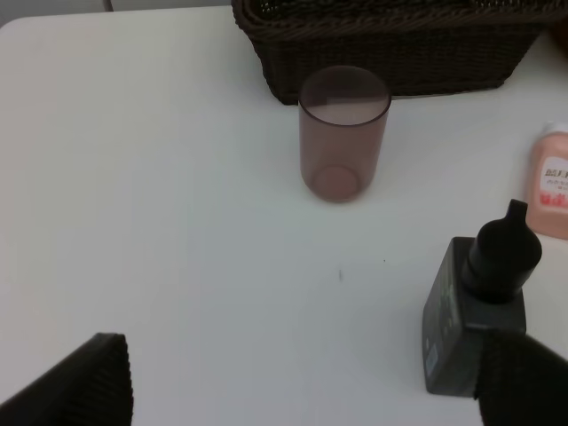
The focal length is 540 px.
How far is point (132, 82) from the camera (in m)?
0.54
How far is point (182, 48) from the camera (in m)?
0.58
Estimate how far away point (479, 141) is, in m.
0.48
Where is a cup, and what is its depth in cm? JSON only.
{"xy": [343, 132], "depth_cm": 36.9}
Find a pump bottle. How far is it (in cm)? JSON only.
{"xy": [475, 324], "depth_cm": 26.4}
